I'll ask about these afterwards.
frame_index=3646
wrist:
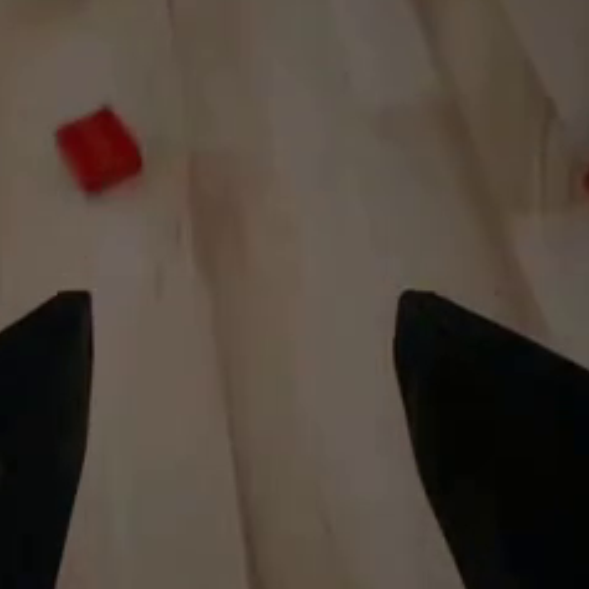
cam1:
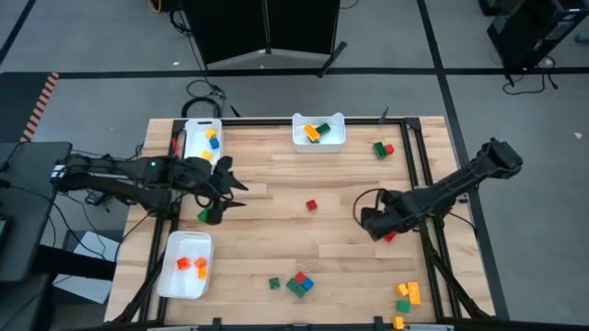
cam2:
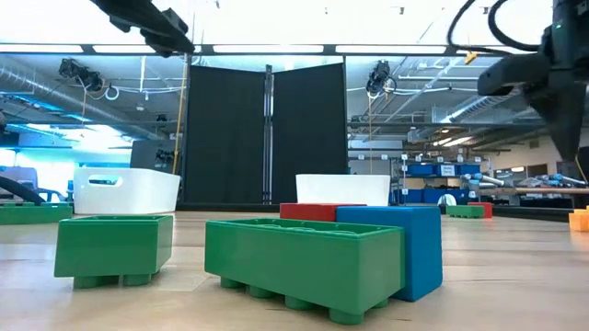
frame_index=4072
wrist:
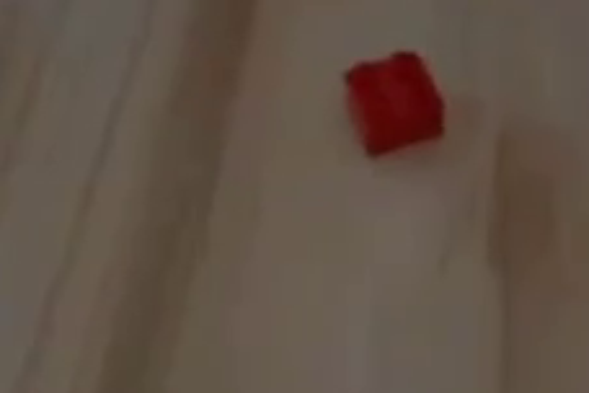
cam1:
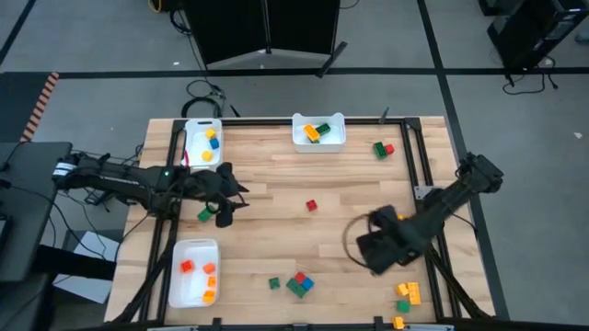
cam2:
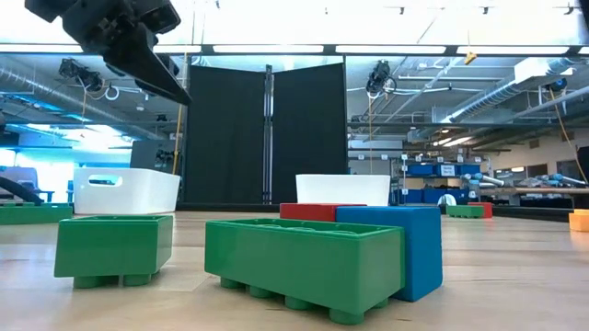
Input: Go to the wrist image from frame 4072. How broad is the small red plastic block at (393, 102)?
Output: I'd say 36mm.
